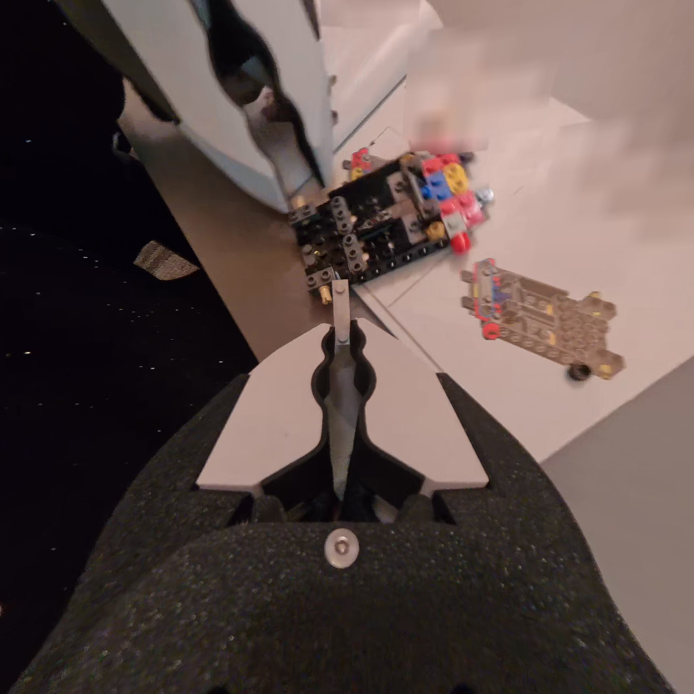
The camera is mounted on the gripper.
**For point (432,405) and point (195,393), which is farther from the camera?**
Seen from the camera, of point (432,405) and point (195,393) the further one is point (195,393).

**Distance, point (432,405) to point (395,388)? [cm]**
A string stretched from point (432,405) to point (395,388) would measure 1.2 cm.

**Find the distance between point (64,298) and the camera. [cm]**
Point (64,298) sits 18.2 cm from the camera.

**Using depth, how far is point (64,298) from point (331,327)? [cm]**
A straight line from point (64,298) to point (331,327) would be 18.3 cm long.

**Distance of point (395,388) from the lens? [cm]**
Point (395,388) lies at roughly 8.9 cm from the camera.

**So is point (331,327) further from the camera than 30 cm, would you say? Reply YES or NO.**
NO

